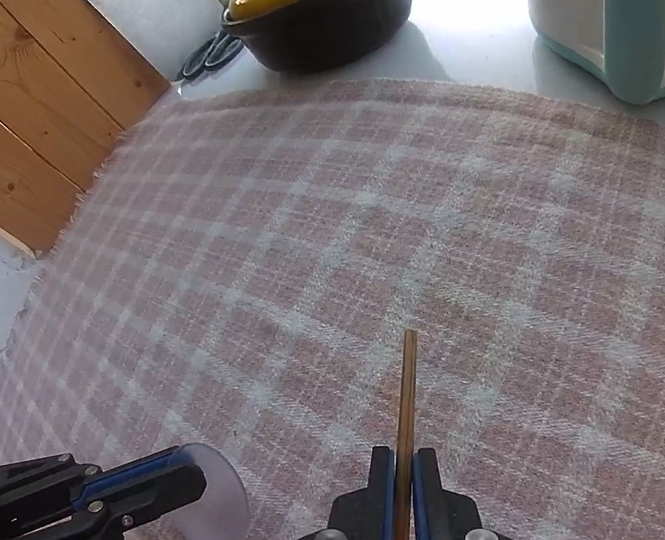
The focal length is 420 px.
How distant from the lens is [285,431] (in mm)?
181

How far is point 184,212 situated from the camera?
305mm

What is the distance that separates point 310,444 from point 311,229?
4.62 inches

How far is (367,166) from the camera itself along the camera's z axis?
0.24 meters

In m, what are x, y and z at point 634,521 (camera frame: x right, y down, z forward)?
(0.109, 0.088, 0.100)

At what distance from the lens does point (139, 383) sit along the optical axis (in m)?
0.24

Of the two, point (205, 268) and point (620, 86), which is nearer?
point (620, 86)

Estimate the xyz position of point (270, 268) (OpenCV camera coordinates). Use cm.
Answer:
(-3.5, -0.1, 23.4)

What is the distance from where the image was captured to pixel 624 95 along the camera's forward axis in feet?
0.58

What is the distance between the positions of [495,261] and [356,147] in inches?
4.82

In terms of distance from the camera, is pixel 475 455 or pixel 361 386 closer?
pixel 475 455

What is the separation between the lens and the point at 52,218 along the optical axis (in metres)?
0.42

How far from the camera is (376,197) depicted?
228 mm

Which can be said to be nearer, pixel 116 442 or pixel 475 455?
pixel 475 455

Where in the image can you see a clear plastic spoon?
[220, 499]

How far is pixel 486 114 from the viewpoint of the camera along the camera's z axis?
22.9 centimetres

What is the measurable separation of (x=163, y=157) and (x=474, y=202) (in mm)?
305

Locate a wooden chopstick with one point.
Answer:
(406, 394)

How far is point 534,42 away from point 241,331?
29.0cm
